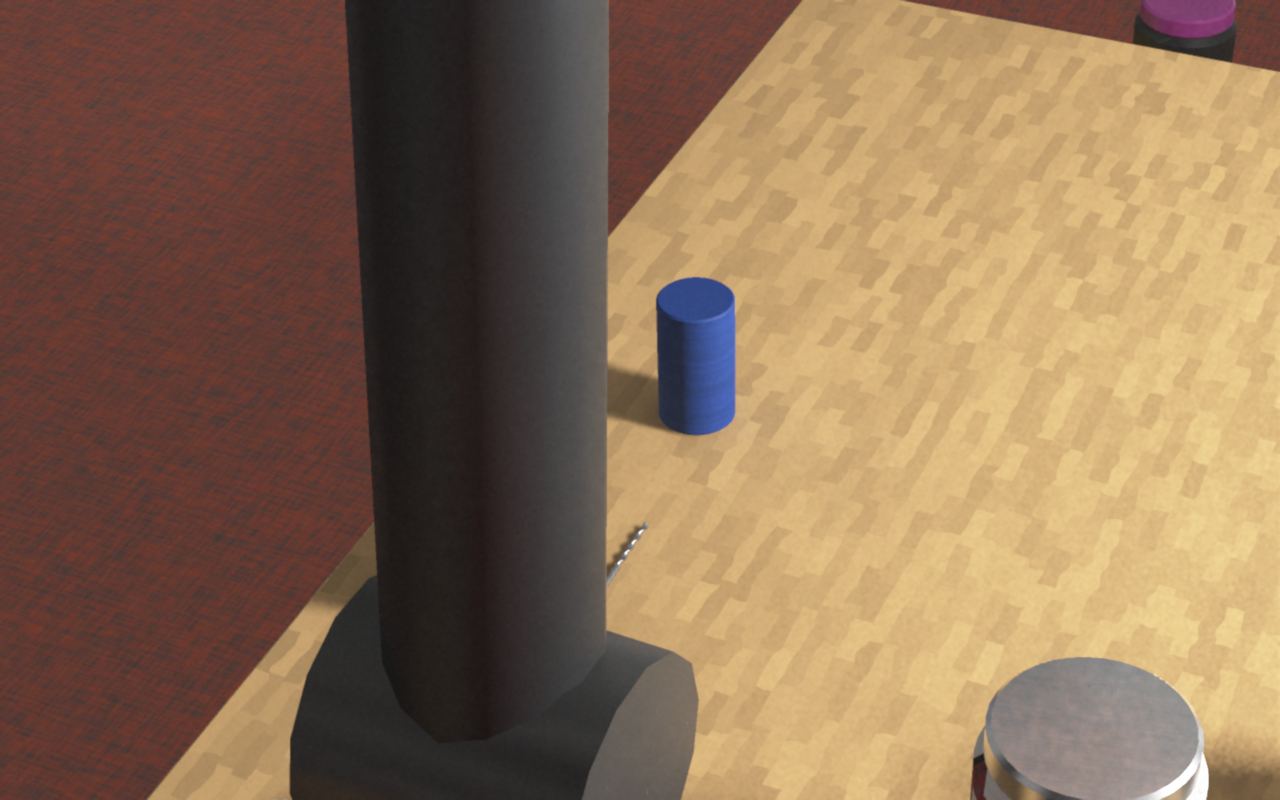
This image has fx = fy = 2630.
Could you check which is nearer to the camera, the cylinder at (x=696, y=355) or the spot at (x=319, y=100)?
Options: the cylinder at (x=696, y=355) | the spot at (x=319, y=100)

the cylinder at (x=696, y=355)

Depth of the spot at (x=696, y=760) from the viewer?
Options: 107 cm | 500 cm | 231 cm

107 cm

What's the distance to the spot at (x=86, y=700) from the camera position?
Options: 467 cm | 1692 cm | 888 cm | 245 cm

245 cm

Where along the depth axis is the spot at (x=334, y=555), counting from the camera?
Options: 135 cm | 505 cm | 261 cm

261 cm

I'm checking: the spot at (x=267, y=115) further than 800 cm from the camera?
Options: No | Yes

No

